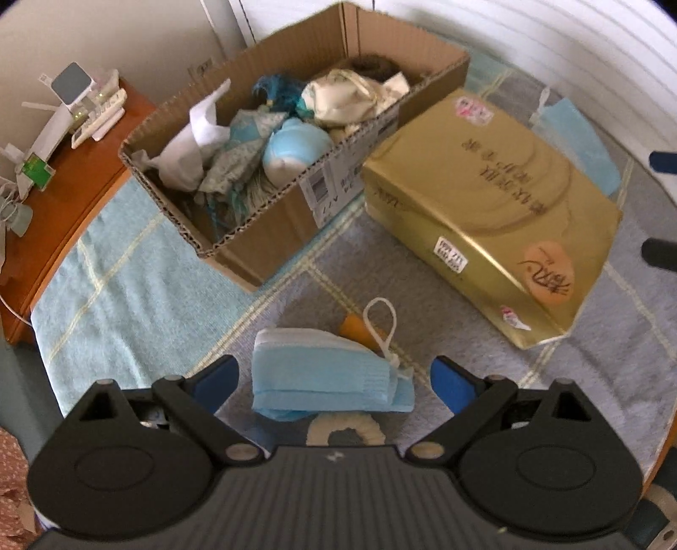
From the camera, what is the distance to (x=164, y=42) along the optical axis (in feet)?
1.701

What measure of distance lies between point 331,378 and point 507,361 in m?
0.107

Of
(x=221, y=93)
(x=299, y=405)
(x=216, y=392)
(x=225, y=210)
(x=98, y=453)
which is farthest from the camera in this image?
(x=225, y=210)

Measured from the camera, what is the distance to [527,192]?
130mm

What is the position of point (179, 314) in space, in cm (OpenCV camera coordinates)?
(-11.0, 2.1, 20.3)

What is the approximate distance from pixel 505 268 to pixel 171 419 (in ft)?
0.450

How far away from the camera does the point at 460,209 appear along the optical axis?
0.437 feet

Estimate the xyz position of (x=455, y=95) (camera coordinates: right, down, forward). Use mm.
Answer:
(73, -115, 156)

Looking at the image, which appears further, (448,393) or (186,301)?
(186,301)

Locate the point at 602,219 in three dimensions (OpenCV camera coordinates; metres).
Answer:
(0.146, -0.035, 0.122)

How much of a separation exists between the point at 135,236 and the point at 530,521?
0.296 metres

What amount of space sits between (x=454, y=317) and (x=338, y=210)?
0.098m

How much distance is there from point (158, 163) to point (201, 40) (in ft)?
2.403

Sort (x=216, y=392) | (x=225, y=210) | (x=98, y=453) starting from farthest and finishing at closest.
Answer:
(x=225, y=210)
(x=216, y=392)
(x=98, y=453)

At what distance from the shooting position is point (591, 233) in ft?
0.396

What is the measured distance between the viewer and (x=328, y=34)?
0.217 metres

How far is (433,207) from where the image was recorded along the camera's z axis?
0.449ft

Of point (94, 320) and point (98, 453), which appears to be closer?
point (98, 453)

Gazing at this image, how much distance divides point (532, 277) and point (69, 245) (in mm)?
397

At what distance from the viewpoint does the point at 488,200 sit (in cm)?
13.2

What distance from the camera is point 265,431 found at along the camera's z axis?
17.3cm

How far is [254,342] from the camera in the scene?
176 millimetres
